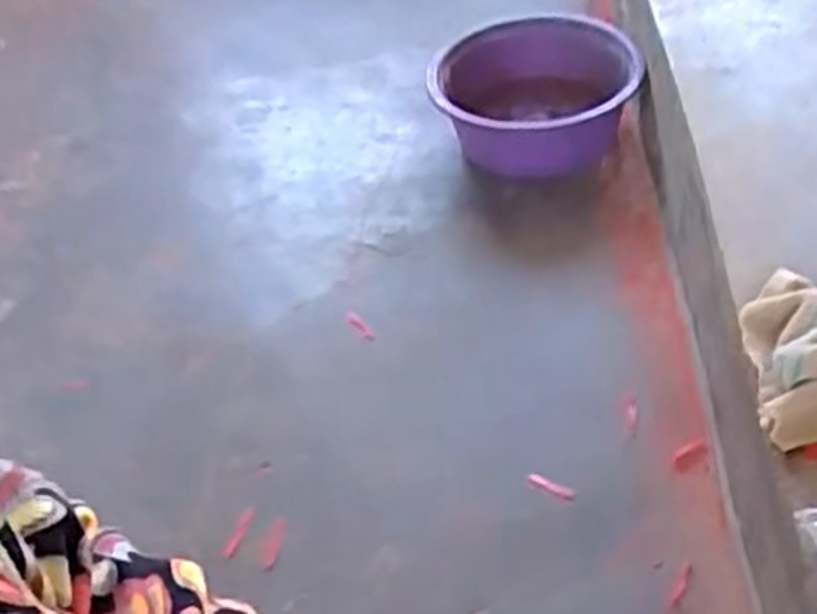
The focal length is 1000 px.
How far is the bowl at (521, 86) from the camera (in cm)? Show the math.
Endpoints: (426, 82), (642, 82)
Actual size ≈ 28.4 cm
Apparent size = 642 − 426 = 216 px
Depth = focal length × actual size / apparent size = 1000 × 28.4 / 216 = 131.5 cm
